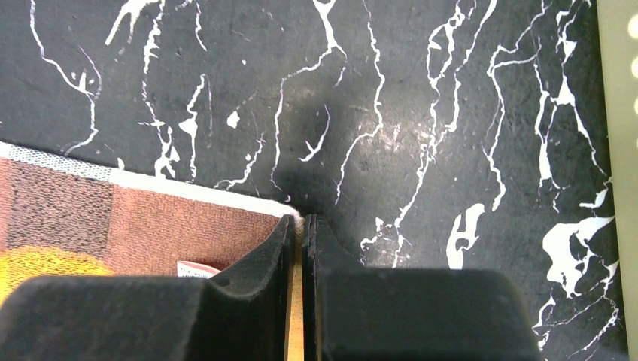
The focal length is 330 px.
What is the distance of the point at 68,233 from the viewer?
0.159 meters

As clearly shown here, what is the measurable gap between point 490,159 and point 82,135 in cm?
19.1

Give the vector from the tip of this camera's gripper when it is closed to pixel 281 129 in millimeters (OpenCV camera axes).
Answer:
(-9, -42, 1)

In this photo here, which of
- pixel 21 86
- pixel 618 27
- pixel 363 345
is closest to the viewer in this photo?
pixel 363 345

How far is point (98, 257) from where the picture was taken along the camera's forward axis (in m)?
0.160

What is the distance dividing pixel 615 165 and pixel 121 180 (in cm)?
22.7

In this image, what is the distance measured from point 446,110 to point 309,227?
0.081 m

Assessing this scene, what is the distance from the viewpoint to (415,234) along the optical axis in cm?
15.8

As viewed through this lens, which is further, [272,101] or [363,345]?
[272,101]

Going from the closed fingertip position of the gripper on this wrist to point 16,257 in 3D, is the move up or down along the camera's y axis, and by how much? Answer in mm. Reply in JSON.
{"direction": "down", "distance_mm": 20}

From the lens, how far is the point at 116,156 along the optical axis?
0.504ft

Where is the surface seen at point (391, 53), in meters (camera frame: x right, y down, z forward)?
(0.032, -0.057, 0.143)

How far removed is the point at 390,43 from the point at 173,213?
0.127 metres

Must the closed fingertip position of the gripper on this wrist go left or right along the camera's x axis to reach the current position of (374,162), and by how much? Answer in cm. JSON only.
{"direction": "right", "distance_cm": 3.4}

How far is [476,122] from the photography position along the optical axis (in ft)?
0.485

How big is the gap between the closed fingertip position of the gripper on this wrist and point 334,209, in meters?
0.018

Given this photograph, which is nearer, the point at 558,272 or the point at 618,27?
the point at 618,27

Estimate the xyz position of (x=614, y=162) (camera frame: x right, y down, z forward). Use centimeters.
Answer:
(13.1, -1.0, 14.3)

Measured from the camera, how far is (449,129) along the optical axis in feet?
0.488

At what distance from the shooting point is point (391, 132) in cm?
15.0

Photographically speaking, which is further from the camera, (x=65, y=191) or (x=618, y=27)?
(x=65, y=191)

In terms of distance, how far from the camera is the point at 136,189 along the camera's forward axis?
0.155 metres

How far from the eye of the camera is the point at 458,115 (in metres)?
0.148

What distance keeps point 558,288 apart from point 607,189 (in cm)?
5.3

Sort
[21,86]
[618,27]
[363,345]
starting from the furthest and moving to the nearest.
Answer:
1. [21,86]
2. [618,27]
3. [363,345]

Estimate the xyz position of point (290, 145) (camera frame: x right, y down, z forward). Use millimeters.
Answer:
(-13, -18, 151)

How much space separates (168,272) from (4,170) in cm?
9.2
